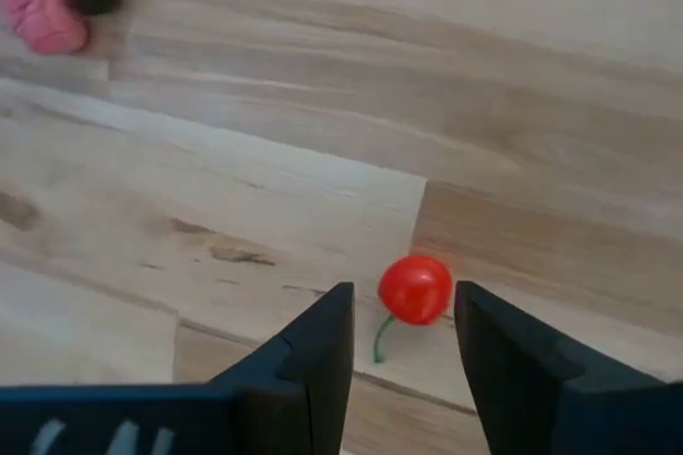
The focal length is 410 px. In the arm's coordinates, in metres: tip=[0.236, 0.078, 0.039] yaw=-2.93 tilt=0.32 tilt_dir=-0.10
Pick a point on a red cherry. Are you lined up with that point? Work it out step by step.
Red cherry: at (414, 290)
Spot straight below the gripper: (442, 237)
Gap right in the picture ≈ -0.006 m
Gap up in the picture ≈ -0.014 m
Picture right, in the arm's axes = (cos(yaw), sin(yaw)) = (cos(-2.93), sin(-2.93)) = (-0.978, -0.210)
Picture up, in the arm's axes = (-sin(yaw), cos(yaw)) = (0.210, -0.978)
Move = gap right × picture right + gap up × picture up = -0.006 × (-0.978, -0.210) + (-0.014) × (0.210, -0.978) = (0.003, 0.015) m
New position = tip + move = (0.236, 0.078) + (0.003, 0.015) = (0.239, 0.093) m
Distance to move = √(0.003² + 0.015²) = 0.015 m
Lined up (within 0.02 m)? 0.015 < 0.02, so yes
